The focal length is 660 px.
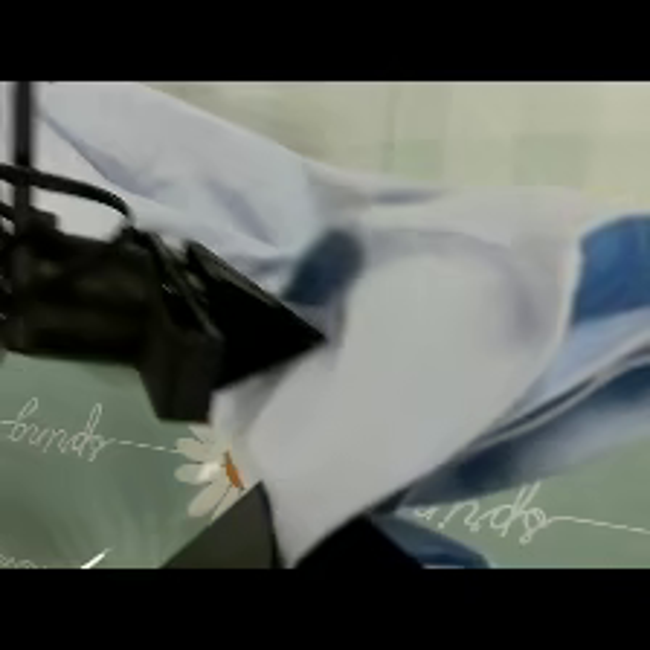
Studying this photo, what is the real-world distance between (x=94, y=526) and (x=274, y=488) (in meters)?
0.392

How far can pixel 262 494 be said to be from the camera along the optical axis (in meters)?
0.174

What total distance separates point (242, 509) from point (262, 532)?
1.5cm

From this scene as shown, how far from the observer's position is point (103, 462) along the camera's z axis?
20.79 inches

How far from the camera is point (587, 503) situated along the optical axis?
1.253ft

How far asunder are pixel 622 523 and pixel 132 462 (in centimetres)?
33.9

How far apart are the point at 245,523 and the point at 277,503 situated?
2.0 centimetres

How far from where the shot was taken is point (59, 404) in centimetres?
54.6

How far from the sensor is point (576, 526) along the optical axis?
1.261ft

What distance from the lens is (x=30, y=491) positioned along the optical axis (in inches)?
21.91

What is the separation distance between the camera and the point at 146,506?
510 mm

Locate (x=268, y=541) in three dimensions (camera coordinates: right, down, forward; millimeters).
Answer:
(-3, 41, 152)

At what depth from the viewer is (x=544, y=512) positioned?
39.1 centimetres

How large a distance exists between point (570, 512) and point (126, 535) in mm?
320

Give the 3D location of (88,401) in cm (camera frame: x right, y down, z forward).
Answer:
(-15.5, 3.3, 53.4)

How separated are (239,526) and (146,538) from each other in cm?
38.3

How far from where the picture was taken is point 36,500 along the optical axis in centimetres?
55.4

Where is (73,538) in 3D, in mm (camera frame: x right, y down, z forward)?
(-168, 143, 538)
